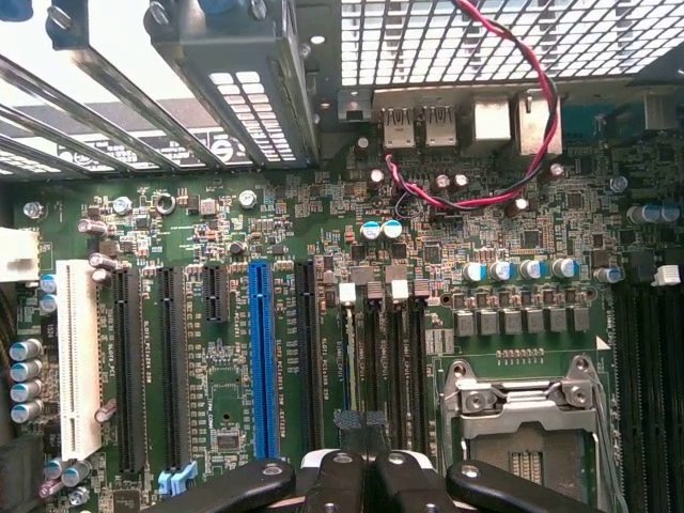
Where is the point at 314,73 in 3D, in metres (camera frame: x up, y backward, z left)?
(0.064, -0.144, 0.009)

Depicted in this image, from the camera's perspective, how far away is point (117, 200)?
0.640ft

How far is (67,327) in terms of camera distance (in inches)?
7.12

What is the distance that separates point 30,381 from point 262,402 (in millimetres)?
108

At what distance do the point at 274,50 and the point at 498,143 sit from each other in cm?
11.6

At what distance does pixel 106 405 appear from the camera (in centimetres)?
18.7

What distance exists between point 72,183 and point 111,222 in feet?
0.088

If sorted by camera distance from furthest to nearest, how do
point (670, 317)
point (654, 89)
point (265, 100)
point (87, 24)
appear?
point (670, 317)
point (654, 89)
point (265, 100)
point (87, 24)

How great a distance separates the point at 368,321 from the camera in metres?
0.192

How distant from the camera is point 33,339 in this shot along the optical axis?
194 millimetres

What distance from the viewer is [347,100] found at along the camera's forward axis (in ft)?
0.548

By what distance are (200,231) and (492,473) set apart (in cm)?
15.7

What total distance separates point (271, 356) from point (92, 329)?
84 mm

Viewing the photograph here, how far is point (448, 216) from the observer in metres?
0.188

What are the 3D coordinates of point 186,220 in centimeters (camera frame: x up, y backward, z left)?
(1.9, -19.6, 7.2)

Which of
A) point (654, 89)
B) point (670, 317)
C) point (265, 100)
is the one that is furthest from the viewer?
point (670, 317)

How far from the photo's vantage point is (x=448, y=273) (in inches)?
7.65

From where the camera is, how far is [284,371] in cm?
19.4

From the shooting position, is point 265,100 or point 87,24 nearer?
point 87,24

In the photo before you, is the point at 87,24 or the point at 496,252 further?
the point at 496,252

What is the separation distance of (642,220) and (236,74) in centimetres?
18.7

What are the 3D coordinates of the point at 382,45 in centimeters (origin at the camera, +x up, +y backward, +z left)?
(6.7, -13.0, -1.3)
